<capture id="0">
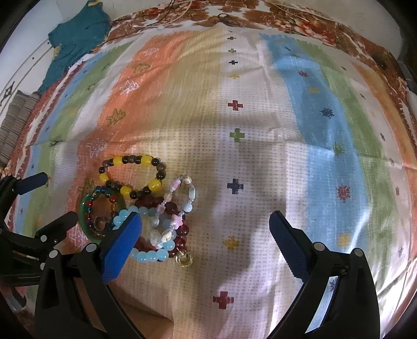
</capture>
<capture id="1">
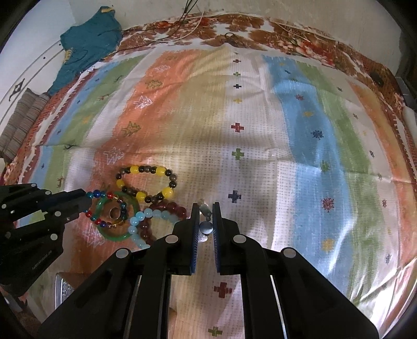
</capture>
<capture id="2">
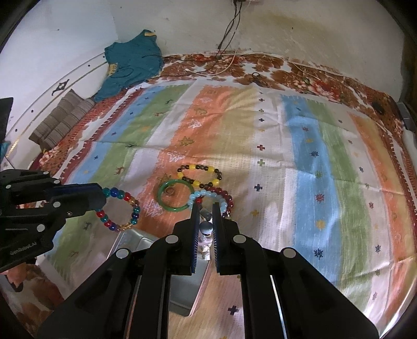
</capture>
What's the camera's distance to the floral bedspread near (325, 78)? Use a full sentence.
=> The depth at the floral bedspread near (325, 78) is 562 mm.
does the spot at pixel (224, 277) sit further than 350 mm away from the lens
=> No
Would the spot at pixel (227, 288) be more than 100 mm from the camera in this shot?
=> Yes
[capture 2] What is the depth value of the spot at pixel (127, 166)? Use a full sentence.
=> The depth of the spot at pixel (127, 166) is 360 mm.
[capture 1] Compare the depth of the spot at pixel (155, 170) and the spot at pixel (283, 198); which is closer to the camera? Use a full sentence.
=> Comparing the spot at pixel (155, 170) and the spot at pixel (283, 198), the smaller distance from the camera belongs to the spot at pixel (283, 198).
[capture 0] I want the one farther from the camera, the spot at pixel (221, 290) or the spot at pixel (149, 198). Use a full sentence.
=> Between the spot at pixel (221, 290) and the spot at pixel (149, 198), the more distant from the lens is the spot at pixel (149, 198).
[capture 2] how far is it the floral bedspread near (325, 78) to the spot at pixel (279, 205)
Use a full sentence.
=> The 3D distance between the floral bedspread near (325, 78) and the spot at pixel (279, 205) comes to 785 mm.
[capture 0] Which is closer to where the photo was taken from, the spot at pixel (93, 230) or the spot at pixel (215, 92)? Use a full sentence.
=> Of the spot at pixel (93, 230) and the spot at pixel (215, 92), the one in front from the camera's view is the spot at pixel (93, 230).
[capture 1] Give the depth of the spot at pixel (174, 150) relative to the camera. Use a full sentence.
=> The distance between the lens and the spot at pixel (174, 150) is 221 mm.
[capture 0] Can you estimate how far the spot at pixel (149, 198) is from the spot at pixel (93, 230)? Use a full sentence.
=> Going straight from the spot at pixel (93, 230) to the spot at pixel (149, 198) covers 92 mm.
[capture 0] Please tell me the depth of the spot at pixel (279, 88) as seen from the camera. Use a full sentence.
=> The depth of the spot at pixel (279, 88) is 206 mm.
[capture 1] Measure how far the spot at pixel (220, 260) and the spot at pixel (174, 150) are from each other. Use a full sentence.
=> Going straight from the spot at pixel (220, 260) to the spot at pixel (174, 150) covers 177 mm.
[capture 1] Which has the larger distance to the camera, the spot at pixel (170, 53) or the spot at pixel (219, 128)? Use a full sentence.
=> Of the spot at pixel (170, 53) and the spot at pixel (219, 128), the one with the larger depth is the spot at pixel (170, 53).
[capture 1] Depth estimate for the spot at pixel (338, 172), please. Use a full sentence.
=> The photo places the spot at pixel (338, 172) at a depth of 195 mm.
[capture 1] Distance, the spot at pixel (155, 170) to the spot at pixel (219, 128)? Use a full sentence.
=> Between the spot at pixel (155, 170) and the spot at pixel (219, 128), the distance is 115 mm.
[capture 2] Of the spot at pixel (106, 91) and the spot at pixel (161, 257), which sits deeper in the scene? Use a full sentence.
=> Between the spot at pixel (161, 257) and the spot at pixel (106, 91), the one that lies farther from the camera is the spot at pixel (106, 91).
